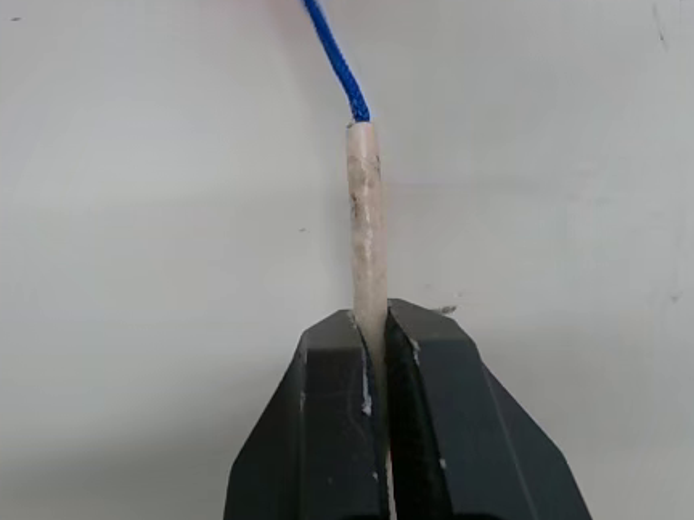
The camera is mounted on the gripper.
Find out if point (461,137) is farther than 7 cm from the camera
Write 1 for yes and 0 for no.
1
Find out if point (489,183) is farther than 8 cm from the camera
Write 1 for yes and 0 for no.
1
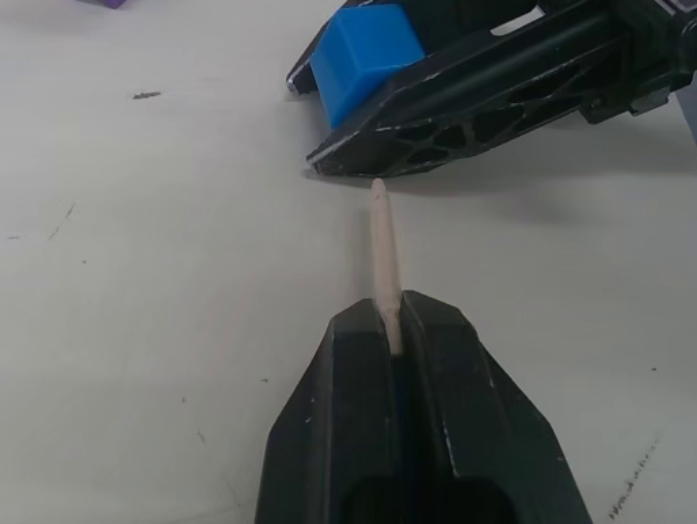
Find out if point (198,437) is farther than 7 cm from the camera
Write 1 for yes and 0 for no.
1
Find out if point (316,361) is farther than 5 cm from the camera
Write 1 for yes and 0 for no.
1
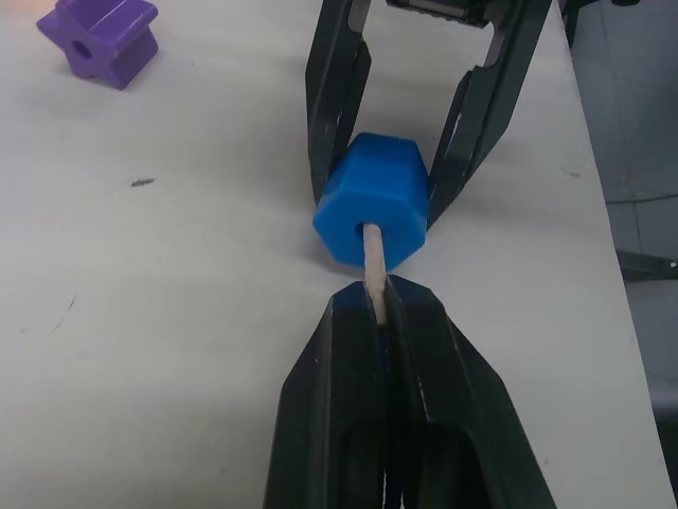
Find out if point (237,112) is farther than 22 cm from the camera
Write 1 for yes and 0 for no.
0
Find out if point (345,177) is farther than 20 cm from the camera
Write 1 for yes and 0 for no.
0
